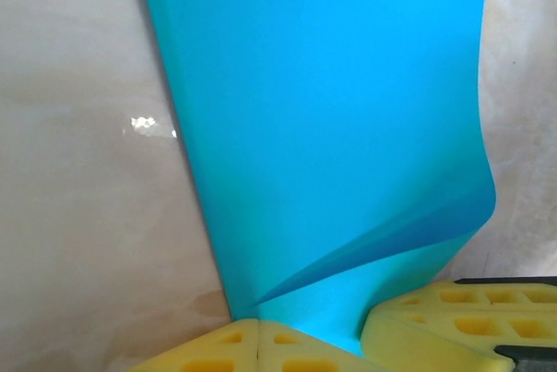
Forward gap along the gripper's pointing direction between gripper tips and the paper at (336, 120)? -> 20 mm
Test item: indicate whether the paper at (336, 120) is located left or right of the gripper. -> right
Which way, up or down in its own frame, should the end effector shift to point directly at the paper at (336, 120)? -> up
